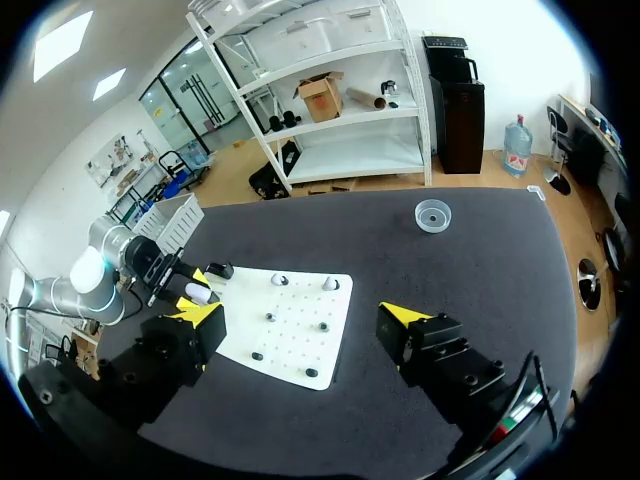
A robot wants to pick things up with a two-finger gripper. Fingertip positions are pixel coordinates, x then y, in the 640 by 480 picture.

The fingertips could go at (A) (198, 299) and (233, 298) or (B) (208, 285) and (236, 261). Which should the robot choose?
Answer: B

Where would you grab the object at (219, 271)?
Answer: [[206, 276], [241, 271]]

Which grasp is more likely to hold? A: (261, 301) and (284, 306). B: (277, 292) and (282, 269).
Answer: B

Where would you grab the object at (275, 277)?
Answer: [[276, 290], [283, 271]]

